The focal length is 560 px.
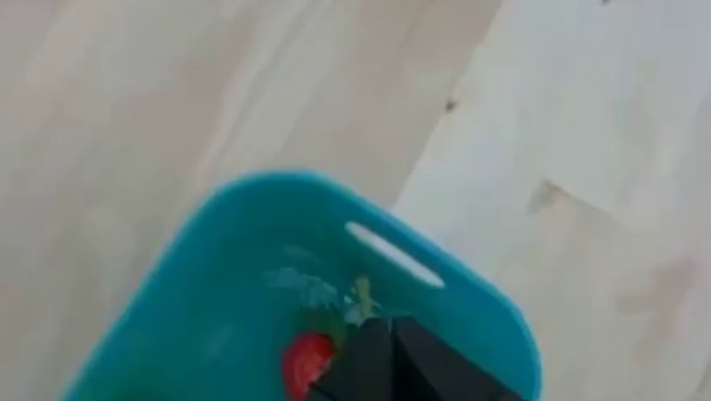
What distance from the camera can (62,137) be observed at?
0.632 feet

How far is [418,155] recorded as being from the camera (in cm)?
21.3

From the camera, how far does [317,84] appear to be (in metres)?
0.212

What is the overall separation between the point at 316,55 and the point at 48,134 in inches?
3.94

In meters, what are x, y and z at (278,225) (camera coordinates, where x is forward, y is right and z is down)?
(0.182, -0.026, 0.008)

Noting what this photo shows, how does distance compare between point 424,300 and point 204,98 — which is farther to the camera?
point 204,98

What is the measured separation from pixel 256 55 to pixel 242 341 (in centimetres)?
10.5

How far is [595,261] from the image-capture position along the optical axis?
0.218 m

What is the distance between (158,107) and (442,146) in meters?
0.106

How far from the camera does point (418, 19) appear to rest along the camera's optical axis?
0.223m

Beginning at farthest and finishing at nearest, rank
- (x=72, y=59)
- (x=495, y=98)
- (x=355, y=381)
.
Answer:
(x=495, y=98) → (x=72, y=59) → (x=355, y=381)

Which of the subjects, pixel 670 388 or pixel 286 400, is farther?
pixel 670 388

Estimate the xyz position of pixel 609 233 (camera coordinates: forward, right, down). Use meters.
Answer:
(0.221, 0.100, 0.013)

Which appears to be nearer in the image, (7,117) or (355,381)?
(355,381)

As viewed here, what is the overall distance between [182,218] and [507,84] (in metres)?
0.135

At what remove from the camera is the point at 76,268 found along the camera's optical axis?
0.186 metres

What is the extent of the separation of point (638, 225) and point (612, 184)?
0.063 ft

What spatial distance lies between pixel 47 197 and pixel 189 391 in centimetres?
8.3

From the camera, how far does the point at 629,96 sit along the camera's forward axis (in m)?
0.233

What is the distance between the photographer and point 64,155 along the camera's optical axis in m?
0.192

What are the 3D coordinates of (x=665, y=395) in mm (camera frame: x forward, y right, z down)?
(214, 121, 76)

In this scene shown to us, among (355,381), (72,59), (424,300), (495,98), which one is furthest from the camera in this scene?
(495,98)

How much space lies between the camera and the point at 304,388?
0.174m
